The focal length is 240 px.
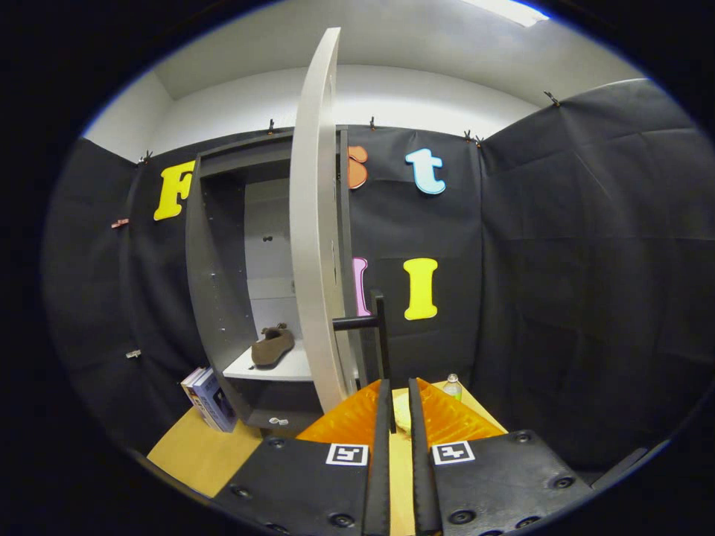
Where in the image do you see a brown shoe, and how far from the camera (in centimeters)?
(272, 346), 58.3 centimeters

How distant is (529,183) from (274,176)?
0.987 m

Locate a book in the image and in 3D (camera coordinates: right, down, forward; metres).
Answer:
(209,398), at (-0.493, 0.450, 0.556)

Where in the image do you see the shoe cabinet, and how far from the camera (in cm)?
(228, 246), 65.5 cm

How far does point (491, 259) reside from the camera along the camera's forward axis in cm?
109.2

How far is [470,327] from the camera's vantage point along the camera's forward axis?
114.6cm

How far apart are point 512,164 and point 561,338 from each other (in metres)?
0.907

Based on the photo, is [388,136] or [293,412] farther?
[388,136]

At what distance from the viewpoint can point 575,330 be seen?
22.67 inches

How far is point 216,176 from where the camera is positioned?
55.1cm

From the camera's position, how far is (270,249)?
2.554 ft

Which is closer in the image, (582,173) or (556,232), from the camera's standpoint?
(582,173)

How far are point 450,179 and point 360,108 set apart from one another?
0.694 meters

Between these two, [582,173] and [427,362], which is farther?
[427,362]

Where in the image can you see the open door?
(313, 223)

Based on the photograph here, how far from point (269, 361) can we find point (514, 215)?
113.1cm

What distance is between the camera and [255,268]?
2.555ft

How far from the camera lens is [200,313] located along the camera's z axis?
478mm

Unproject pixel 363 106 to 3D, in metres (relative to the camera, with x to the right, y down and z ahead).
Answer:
(-0.015, -1.038, 1.083)

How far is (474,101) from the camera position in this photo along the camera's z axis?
1128mm

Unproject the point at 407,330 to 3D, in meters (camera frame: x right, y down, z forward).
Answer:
(0.235, 0.342, 1.117)
